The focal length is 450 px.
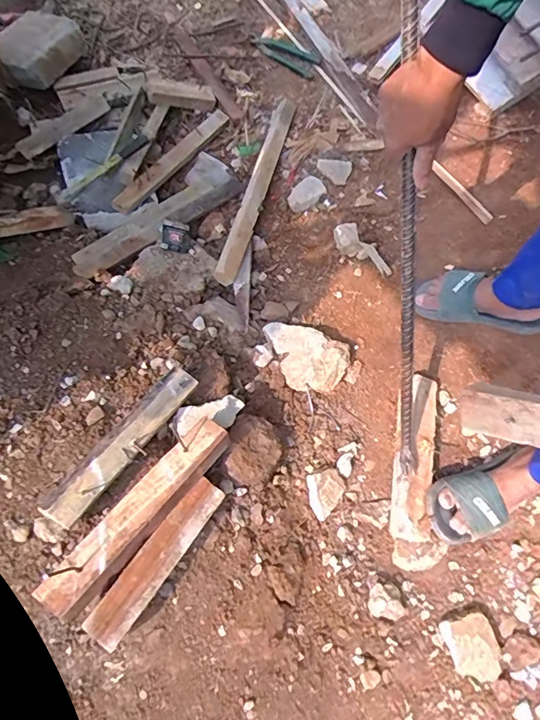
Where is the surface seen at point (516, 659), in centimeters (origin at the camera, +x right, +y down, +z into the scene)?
(40.4, 49.2, 73.9)

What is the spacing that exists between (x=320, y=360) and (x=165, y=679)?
579 millimetres

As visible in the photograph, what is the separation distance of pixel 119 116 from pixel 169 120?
13.0cm

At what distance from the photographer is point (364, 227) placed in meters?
1.116

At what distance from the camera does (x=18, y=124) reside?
1132 mm

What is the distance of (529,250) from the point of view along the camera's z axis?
750 mm

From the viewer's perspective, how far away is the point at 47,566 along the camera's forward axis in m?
0.655

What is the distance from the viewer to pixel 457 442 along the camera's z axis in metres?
0.871

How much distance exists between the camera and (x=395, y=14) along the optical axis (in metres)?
1.315

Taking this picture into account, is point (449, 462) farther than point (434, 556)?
Yes

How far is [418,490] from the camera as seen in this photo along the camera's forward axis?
2.517 feet

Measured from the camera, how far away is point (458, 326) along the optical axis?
94.5 cm

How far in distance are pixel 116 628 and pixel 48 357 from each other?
446mm

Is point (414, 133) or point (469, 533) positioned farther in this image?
point (469, 533)

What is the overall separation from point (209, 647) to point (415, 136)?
73.4cm

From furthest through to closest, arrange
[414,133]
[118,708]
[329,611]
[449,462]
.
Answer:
[449,462], [329,611], [118,708], [414,133]

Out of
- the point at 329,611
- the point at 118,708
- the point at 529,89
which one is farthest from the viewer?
the point at 529,89

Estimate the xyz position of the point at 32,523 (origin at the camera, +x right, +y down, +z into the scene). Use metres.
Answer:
(-0.350, 0.242, 0.665)

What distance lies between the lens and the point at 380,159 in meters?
1.190

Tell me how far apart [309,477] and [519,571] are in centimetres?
40.3

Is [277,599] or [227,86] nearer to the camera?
[277,599]

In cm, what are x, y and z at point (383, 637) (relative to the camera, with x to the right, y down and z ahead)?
(18.8, 45.8, 74.2)

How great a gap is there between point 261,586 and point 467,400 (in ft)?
1.396
